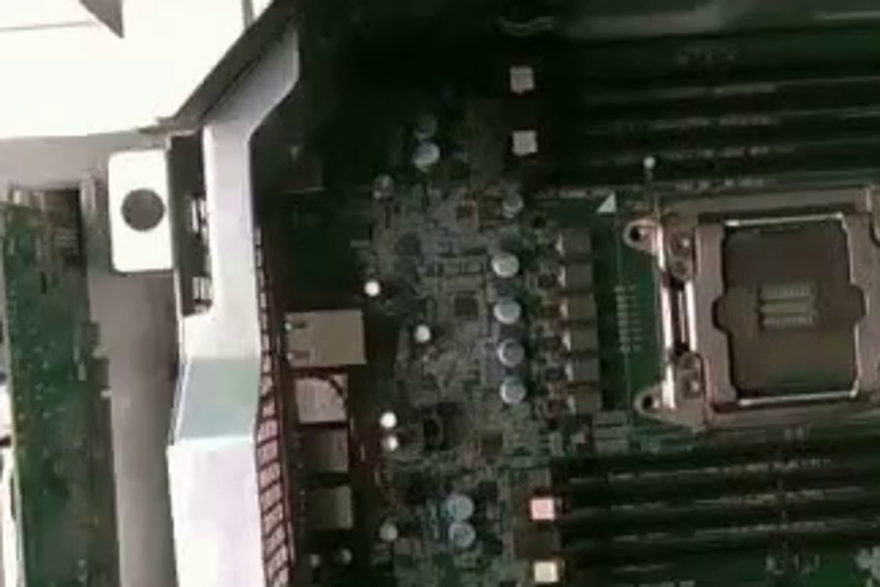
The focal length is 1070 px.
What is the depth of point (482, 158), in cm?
35.4
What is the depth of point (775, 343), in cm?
35.3
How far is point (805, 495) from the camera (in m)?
0.35
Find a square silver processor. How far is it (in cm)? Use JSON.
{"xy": [789, 322], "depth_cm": 35.4}
